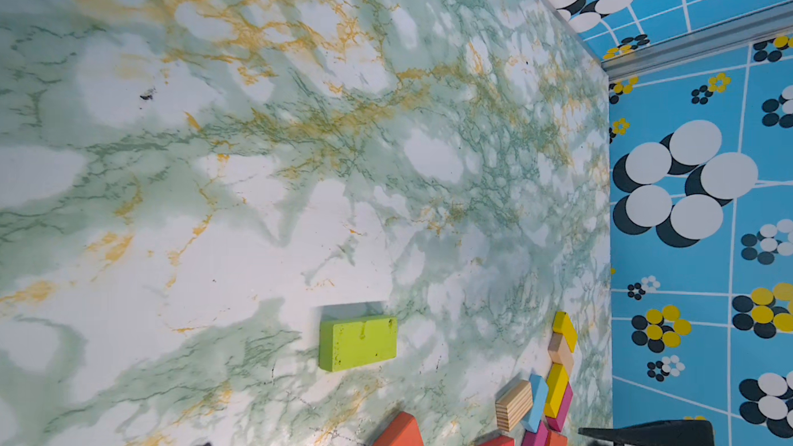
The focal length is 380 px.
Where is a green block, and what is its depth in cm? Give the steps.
Location: (358, 342)
Opposite edges: (356, 319), (360, 366)
Apparent size = √((360 - 356)² + (366 - 319)²) = 47 px
True size ≈ 3.1 cm
Distance from the camera = focal length × true size / apparent size = 380 × 3.1 / 47 = 25.1 cm
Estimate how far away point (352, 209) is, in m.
0.282
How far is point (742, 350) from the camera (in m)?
0.672
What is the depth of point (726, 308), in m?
0.685
